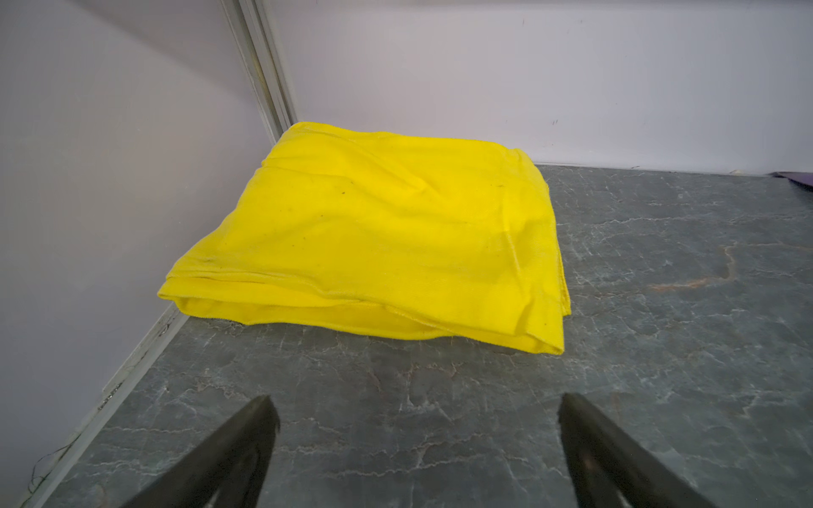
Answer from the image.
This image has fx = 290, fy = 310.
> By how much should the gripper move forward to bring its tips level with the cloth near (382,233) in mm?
Something like 188 millimeters.
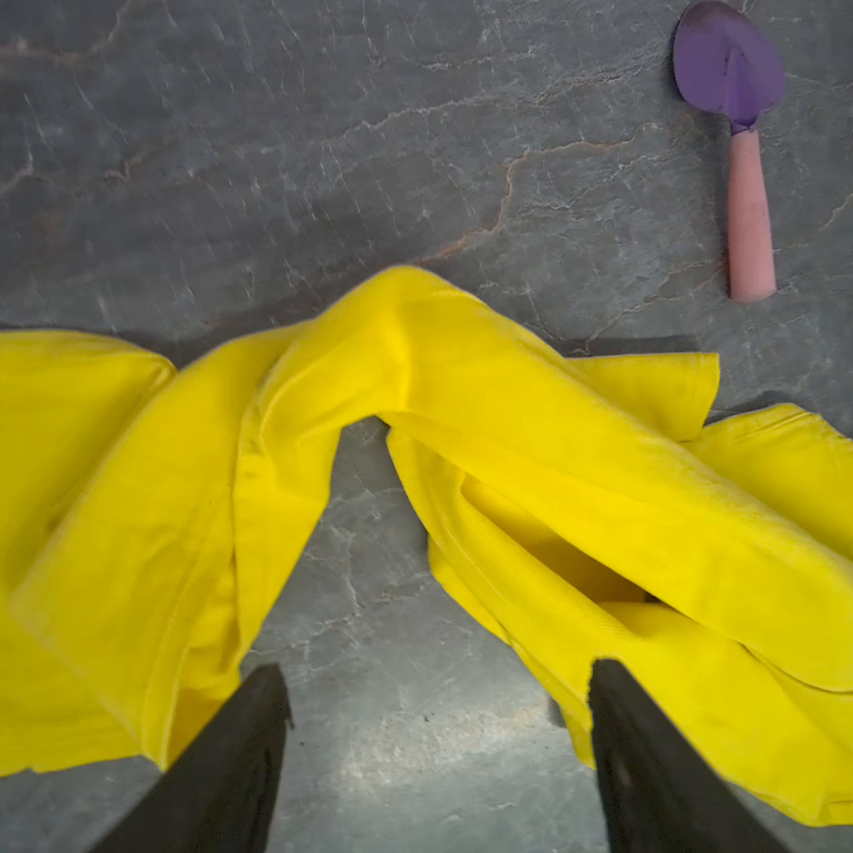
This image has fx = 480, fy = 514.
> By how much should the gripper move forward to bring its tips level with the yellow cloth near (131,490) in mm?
Something like 131 millimeters.
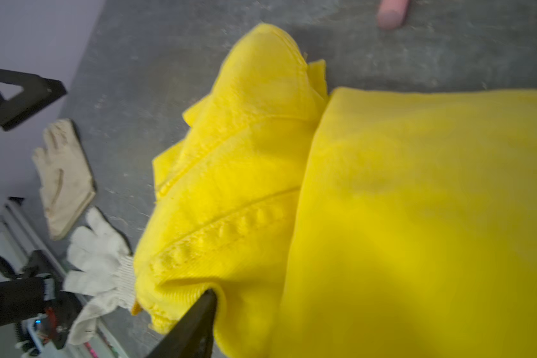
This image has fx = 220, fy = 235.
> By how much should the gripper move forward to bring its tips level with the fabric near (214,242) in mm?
Something like 22 millimeters.
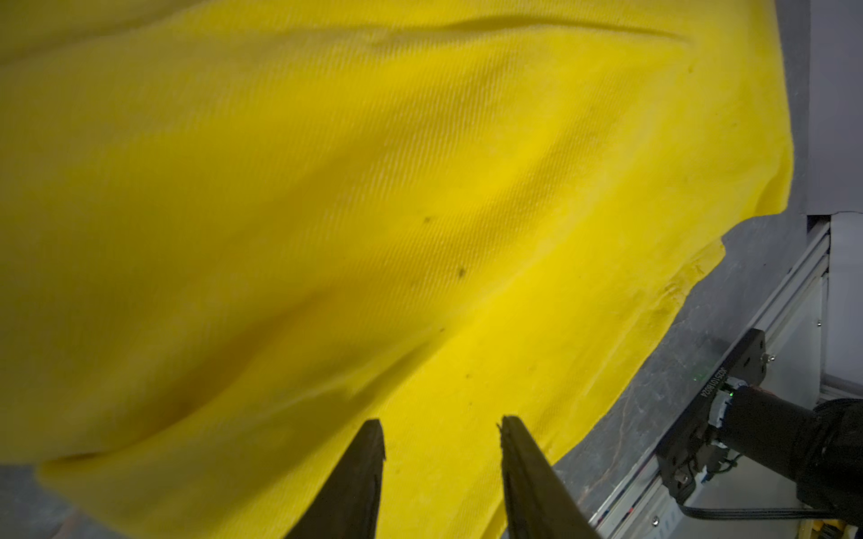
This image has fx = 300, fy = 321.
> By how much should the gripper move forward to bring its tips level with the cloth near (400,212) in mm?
Something like 39 millimeters.
